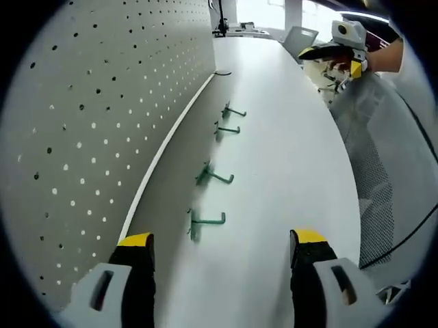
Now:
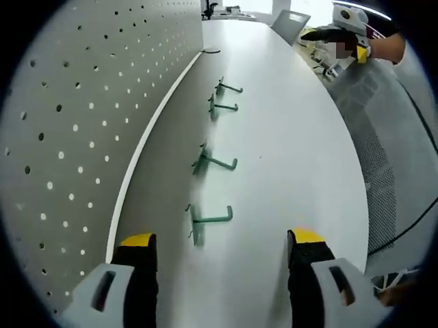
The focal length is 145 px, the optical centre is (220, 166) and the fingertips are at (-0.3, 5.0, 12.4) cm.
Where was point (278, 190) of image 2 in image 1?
[269, 202]
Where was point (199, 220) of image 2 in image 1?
[197, 221]
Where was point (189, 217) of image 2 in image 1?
[189, 218]
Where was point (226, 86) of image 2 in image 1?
[232, 110]
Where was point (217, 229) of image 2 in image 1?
[213, 230]
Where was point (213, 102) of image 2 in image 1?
[218, 126]
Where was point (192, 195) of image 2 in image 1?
[194, 202]
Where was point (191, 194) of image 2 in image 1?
[193, 201]
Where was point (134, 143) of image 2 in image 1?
[146, 163]
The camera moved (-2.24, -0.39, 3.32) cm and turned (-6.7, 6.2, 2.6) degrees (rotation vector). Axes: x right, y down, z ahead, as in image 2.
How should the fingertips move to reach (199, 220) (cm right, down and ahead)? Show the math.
In image 1: (197, 221)
Lens distortion: small
Without the rotation = (197, 221) rotated by (6.7, -6.2, -2.6) degrees = (184, 205)
Shift in x = 184 - 199 = -15 px
Pixels from centre = 184 - 220 = -36 px
Depth = (focal length * move right - pixels from centre * move ahead) / shift = (145 * (-2.24) - (-36) * 3.32) / (-15) = (-324.8 - (-119.52)) / (-15) = -205.28 / (-15) = 13.7 cm
Right of the camera ≈ -2.1 cm
Down from the camera ≈ 5.4 cm
Offset = (right, down, depth) - fingertips = (-2.1, 5.4, 13.7) - (-0.3, 5.0, 12.4) = (-1.8, 0.4, 1.3) cm
Would the fingertips close on that exact spot? maybe
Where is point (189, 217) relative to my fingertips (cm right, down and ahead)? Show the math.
In image 1: (189, 218)
Lens distortion: too large to triangulate
Estimated depth ≈ 14.0 cm
Right of the camera ≈ -3.2 cm
Down from the camera ≈ 5.2 cm
Offset = (right, down, depth) - fingertips = (-3.2, 5.2, 14.0) - (-0.3, 5.0, 12.4) = (-2.9, 0.2, 1.6) cm
Would the fingertips close on that exact spot? no
